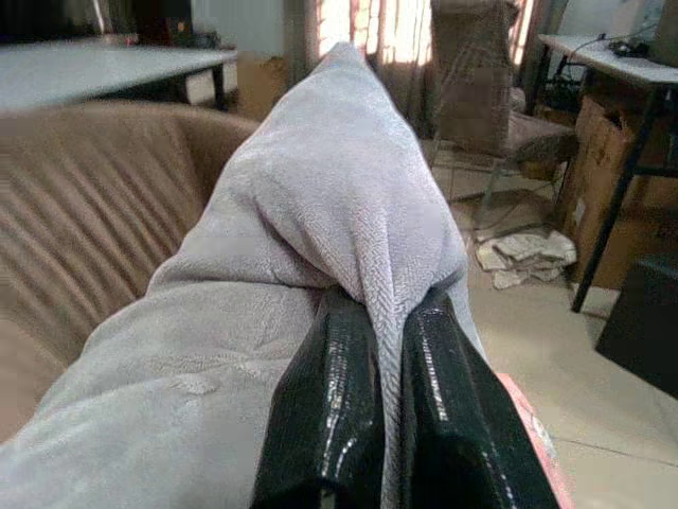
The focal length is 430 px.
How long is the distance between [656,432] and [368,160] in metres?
1.23

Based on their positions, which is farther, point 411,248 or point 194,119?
point 194,119

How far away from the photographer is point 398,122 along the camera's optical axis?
0.16 m

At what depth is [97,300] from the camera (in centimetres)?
58.9

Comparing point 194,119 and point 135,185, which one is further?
point 194,119

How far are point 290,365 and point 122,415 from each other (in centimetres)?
5.7

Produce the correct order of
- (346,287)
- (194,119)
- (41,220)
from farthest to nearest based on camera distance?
(194,119)
(41,220)
(346,287)

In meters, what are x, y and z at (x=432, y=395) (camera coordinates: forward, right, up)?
(0.063, 0.013, -0.020)

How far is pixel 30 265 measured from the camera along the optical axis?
51.8 centimetres

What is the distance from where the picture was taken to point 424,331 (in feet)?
0.24

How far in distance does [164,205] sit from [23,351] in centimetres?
31.3

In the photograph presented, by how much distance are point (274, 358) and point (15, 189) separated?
588 millimetres

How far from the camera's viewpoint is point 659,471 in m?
0.93

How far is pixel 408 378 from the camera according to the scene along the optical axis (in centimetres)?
6.8

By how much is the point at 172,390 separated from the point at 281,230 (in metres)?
0.05

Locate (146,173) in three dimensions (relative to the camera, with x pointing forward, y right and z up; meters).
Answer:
(0.700, -0.314, 0.136)

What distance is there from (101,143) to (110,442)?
678 millimetres

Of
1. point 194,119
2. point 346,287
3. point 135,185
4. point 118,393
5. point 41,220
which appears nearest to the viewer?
point 346,287

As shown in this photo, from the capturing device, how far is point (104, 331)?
13.9 centimetres

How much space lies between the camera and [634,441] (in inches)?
38.77

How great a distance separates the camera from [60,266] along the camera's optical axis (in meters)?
0.55

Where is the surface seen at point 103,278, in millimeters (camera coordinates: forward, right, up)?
(602, -331, -29)

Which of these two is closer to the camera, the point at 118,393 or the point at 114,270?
the point at 118,393
